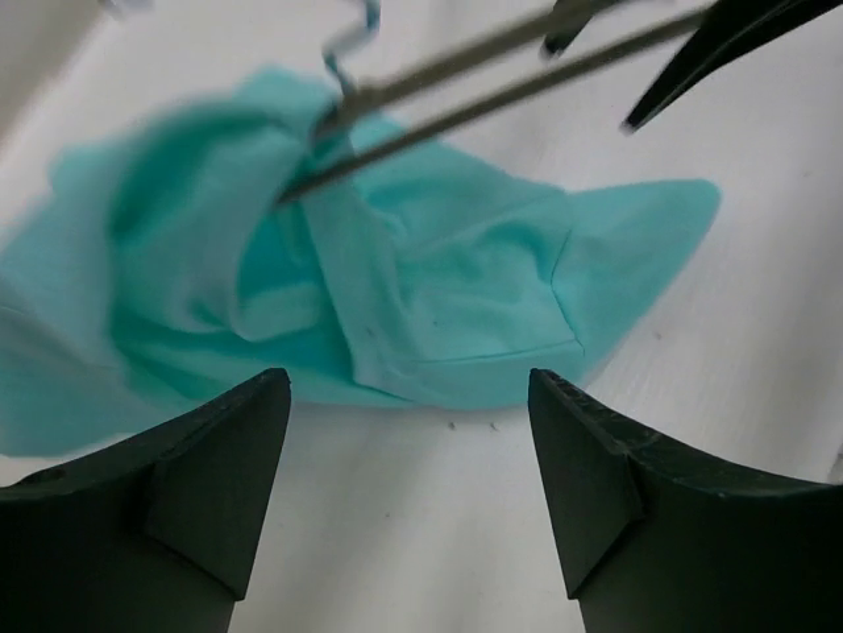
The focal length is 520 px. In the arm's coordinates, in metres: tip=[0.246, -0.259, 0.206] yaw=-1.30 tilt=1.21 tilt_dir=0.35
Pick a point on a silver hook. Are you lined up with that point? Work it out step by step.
Silver hook: pixel (358, 36)
Spot straight below the gripper: (477, 439)
Error right in the image ~ -0.091 m
Error up in the image ~ 0.343 m
Image right, in the arm's axes = (cos(yaw), sin(yaw)) = (cos(-1.30), sin(-1.30)) = (0.267, -0.964)
Image up, in the arm's axes = (-sin(yaw), cos(yaw)) = (0.964, 0.267)
Move = error right * image right + error up * image up = -0.091 * (0.267, -0.964) + 0.343 * (0.964, 0.267) = (0.306, 0.179) m
Goal = tip + move = (0.246, -0.259) + (0.306, 0.179) = (0.552, -0.080) m
Length of the move = sqrt(0.306**2 + 0.179**2) = 0.355 m
Lined up (within 0.02 m)? 0.355 >= 0.02, so no
